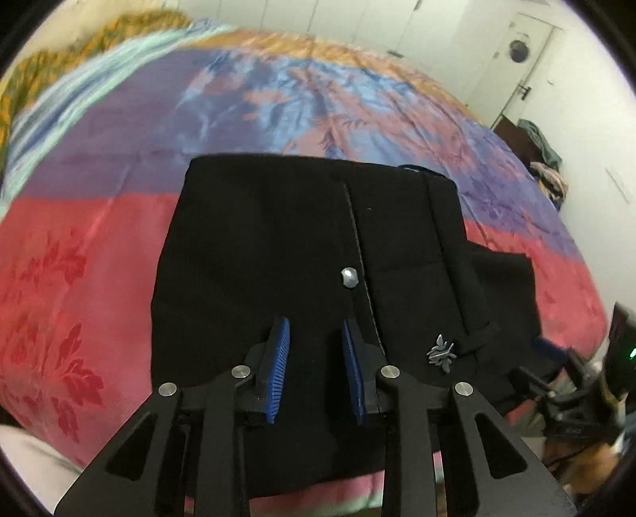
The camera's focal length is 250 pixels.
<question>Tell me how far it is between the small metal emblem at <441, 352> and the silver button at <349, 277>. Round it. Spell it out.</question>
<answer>Eight centimetres.</answer>
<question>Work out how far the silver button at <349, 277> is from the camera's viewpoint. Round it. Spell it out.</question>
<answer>Fourteen centimetres.</answer>
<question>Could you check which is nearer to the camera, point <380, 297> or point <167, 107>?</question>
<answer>Point <380, 297>.</answer>
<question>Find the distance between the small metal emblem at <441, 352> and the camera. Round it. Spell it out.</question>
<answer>Thirteen centimetres.</answer>
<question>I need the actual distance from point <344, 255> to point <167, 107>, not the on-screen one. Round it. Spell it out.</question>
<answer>Thirty-four centimetres.</answer>
